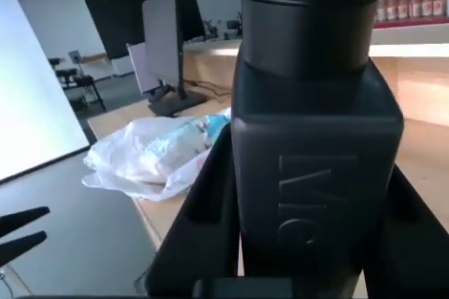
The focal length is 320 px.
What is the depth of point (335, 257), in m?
0.083
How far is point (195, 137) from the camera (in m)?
0.624
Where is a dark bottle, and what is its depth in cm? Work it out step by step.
Pixel: (316, 125)
Edges: (232, 133), (401, 133)
Apparent size = 401 − 232 = 169 px
Physical size ≈ 3.4 cm
Depth = focal length × physical size / apparent size = 320 × 3.4 / 169 = 6.4 cm
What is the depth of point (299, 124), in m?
0.061
